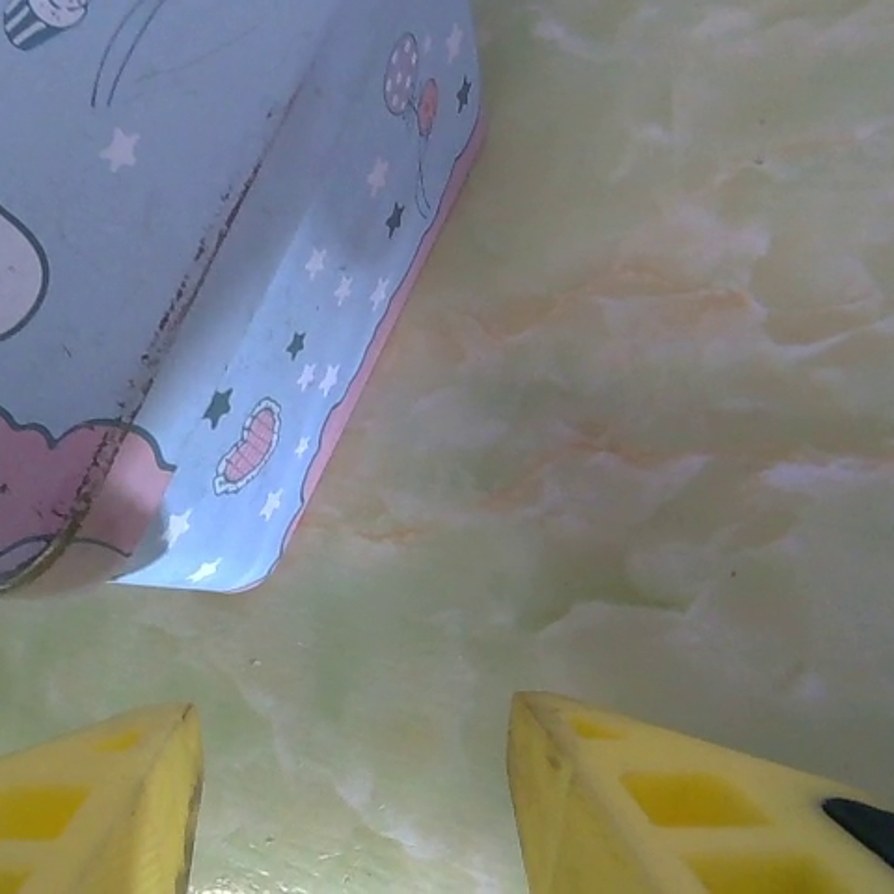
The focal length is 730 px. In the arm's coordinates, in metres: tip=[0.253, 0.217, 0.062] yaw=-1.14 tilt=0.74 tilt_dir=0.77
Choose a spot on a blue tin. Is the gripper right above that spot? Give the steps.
Blue tin: at (21, 280)
Spot straight below the gripper: (431, 699)
Offset right in the picture ≈ -0.035 m
Offset up in the picture ≈ 0.057 m
Picture right, in the arm's axes = (cos(yaw), sin(yaw)) = (cos(-1.14), sin(-1.14)) = (0.418, -0.909)
Picture up, in the arm's axes = (-sin(yaw), cos(yaw)) = (0.909, 0.418)
Move = offset right × picture right + offset up × picture up = -0.035 × (0.418, -0.909) + 0.057 × (0.909, 0.418) = (0.037, 0.056) m
Goal = tip + move = (0.253, 0.217) + (0.037, 0.056) = (0.290, 0.273) m
Distance to move = √(0.037² + 0.056²) = 0.067 m
Lined up (within 0.02 m)? 0.067 ≥ 0.02, so no
